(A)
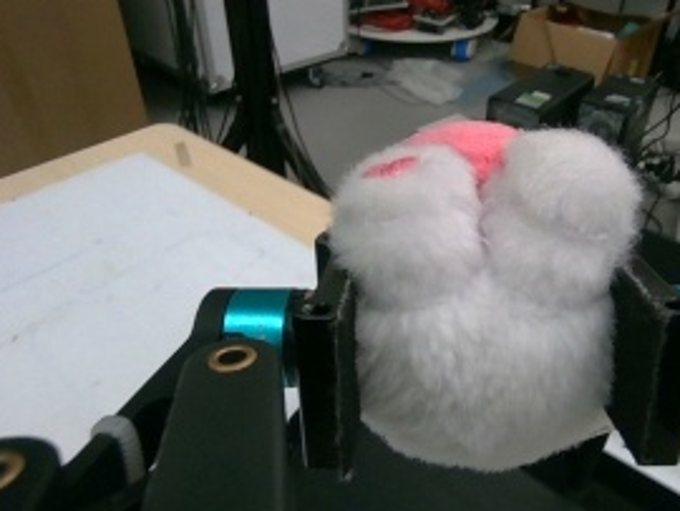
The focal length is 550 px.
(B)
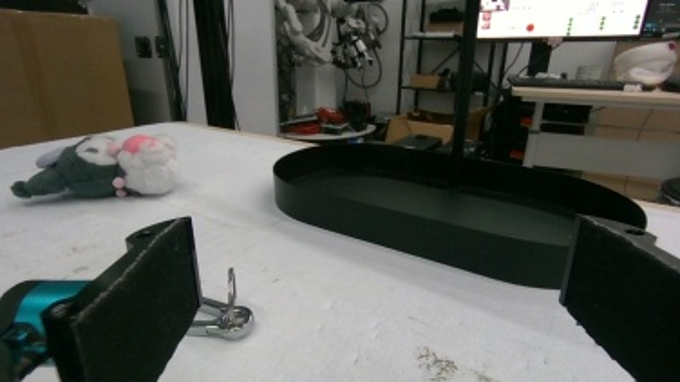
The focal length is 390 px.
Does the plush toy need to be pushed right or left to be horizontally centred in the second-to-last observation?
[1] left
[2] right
1

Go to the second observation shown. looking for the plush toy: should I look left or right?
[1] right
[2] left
2

